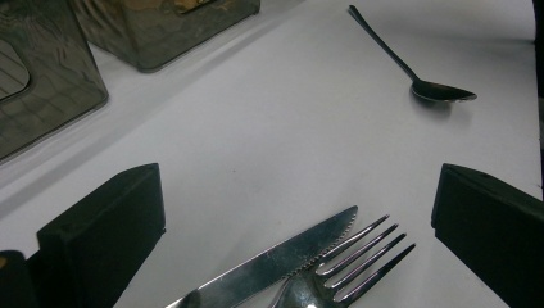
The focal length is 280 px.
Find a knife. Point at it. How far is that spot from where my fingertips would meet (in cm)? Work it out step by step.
Where the fingertips would meet: at (295, 172), depth ≈ 11.4 cm
Knife: at (284, 259), depth ≈ 12.9 cm
Forward = object depth − fingertip depth = 12.9 − 11.4 = 1.5 cm
Right of the fingertips ≈ -0.4 cm
Down from the fingertips ≈ 4.2 cm
Total distance = √(forward² + right² + down²) = √(1.5² + (-0.4)² + 4.2²) = 4.5 cm
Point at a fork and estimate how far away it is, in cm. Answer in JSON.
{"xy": [308, 291], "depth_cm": 12.3}
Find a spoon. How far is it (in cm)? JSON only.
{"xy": [435, 93], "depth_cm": 21.2}
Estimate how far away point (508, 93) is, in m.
0.24
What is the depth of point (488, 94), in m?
0.24
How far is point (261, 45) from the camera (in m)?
0.25
